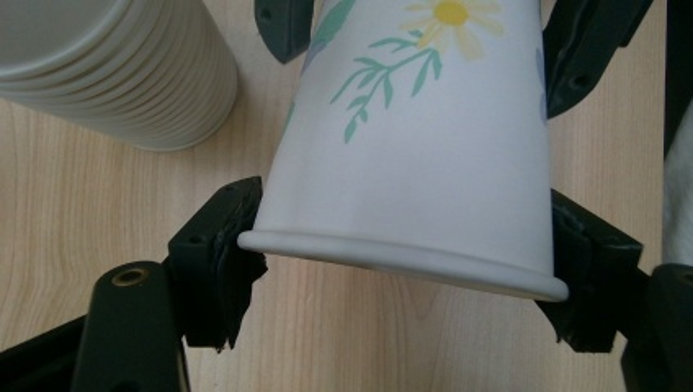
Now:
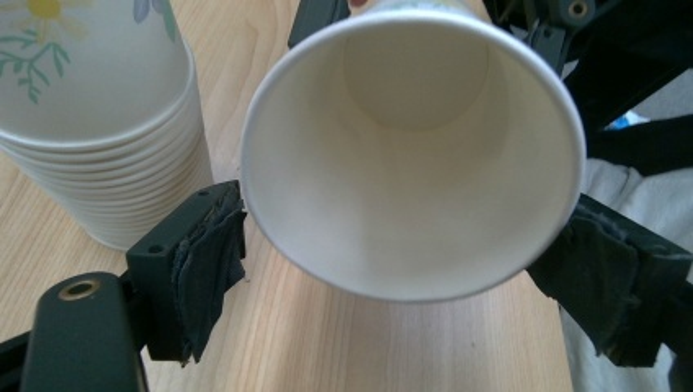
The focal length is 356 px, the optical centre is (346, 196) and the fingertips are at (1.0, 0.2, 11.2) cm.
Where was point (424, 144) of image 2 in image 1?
out of view
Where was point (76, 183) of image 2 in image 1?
[82, 104]
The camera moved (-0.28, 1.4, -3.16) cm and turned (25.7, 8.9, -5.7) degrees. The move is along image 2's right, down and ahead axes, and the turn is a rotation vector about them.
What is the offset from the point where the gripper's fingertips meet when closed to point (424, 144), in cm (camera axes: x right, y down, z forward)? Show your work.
Same point in image 1: out of view, so can't triangulate
Depth ≈ 11.6 cm
Right of the camera = (x - centre x) × depth / focal length = (424 - 346) × 11.6 / 356 = 2.5 cm
Down from the camera = (y - centre y) × depth / focal length = (144 - 196) × 11.6 / 356 = -1.7 cm
From the fingertips = (right, down, depth) - fingertips = (2.5, -1.7, 11.6) - (1.0, 0.2, 11.2) = (1.5, -1.9, 0.4) cm
If I closed now, would that point be between the fingertips? maybe
